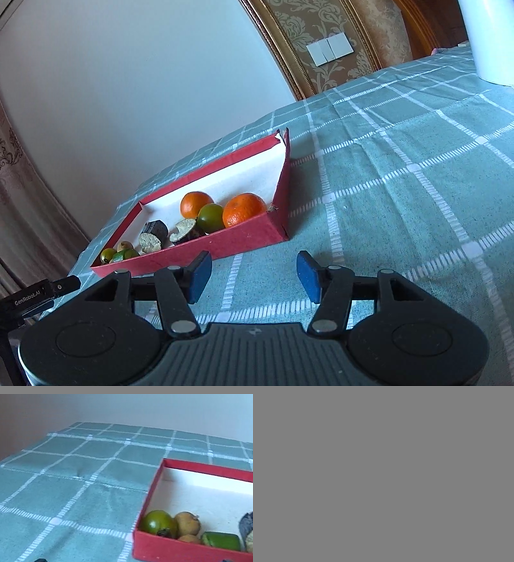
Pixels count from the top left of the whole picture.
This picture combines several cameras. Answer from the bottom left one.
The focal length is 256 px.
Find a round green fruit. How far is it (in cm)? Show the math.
Position in the image: (158, 522)
Edges: (141, 519), (177, 526)
Apparent size = √((177 − 141)² + (526 − 519)²) = 37 px
Real size ≈ 3.5 cm
Distance from the camera = focal length × real size / apparent size = 256 × 3.5 / 37 = 24.2 cm
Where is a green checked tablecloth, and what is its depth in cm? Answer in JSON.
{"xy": [40, 505], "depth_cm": 31.3}
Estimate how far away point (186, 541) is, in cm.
22.7
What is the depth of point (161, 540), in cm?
21.5
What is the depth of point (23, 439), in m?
0.885
